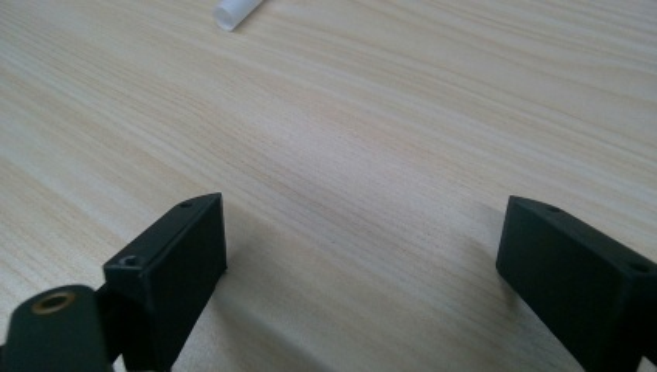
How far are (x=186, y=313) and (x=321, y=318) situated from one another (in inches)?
1.55

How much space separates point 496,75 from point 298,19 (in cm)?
9.1

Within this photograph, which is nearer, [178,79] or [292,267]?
[292,267]

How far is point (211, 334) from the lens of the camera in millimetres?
93

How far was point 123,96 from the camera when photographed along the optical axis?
13.3 centimetres

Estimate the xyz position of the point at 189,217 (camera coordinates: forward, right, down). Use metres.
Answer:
(0.071, -0.029, 0.007)

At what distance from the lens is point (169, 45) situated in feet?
0.484

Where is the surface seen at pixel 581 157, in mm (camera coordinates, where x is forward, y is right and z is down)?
(120, 91, -10)

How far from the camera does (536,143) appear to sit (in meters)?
0.123

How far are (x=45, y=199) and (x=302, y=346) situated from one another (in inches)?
3.87

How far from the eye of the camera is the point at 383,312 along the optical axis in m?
0.096

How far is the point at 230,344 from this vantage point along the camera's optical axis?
0.092 meters

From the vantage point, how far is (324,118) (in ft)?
0.420

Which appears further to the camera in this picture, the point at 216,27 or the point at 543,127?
the point at 216,27

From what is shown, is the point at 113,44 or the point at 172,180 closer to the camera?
the point at 172,180

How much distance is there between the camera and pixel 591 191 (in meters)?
0.113

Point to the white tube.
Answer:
(236, 13)

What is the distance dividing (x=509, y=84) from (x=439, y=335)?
0.339ft
